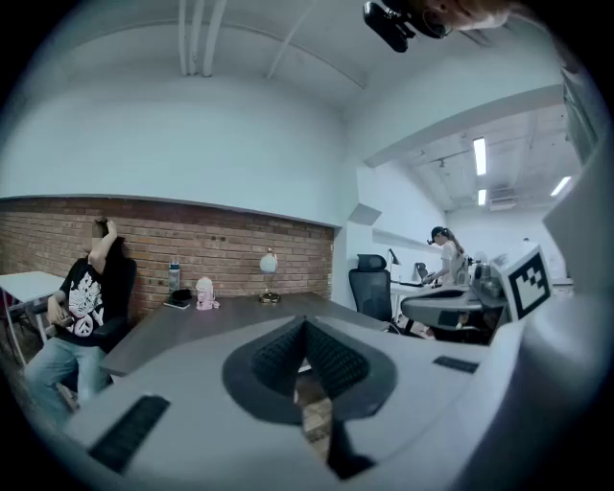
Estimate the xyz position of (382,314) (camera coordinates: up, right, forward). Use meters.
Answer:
(-0.639, 0.716, 1.166)

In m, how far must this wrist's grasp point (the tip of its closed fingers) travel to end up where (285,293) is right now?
1.179

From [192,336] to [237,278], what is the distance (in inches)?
24.25

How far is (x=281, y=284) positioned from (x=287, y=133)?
1.380 meters

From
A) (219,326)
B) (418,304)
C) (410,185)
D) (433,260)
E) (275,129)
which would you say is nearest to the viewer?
(418,304)

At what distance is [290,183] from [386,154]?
3.353 feet

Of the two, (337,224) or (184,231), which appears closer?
(184,231)

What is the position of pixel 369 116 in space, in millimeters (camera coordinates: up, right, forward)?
(1451, 735, 1227)

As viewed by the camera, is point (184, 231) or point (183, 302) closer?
point (183, 302)

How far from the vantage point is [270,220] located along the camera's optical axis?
46.72 inches

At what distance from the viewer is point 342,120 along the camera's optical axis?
156.8cm

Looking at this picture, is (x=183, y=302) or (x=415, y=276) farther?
(x=415, y=276)

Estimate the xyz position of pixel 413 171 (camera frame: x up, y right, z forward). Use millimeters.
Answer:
(1720, 2542, 2677)

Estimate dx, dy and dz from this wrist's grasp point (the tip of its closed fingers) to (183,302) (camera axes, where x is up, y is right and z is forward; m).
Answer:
(-0.306, -0.760, 0.602)

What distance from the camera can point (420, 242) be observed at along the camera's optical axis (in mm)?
2448

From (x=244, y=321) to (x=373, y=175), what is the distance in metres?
1.728

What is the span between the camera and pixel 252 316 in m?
0.710

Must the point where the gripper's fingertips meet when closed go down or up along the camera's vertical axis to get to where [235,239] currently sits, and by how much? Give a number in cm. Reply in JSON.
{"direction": "up", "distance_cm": 9.7}

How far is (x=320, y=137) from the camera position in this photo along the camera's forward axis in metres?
1.349

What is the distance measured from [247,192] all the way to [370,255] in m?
1.211

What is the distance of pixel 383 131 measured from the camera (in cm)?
111.2

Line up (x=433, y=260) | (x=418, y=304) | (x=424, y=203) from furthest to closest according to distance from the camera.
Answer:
(x=433, y=260) → (x=424, y=203) → (x=418, y=304)

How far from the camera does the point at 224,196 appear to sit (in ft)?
2.922

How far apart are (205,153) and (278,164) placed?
568 mm

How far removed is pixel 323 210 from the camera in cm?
130.1

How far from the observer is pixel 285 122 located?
1147 millimetres

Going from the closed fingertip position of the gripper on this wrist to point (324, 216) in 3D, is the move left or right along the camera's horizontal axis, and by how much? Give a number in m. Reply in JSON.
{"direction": "right", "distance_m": 0.177}
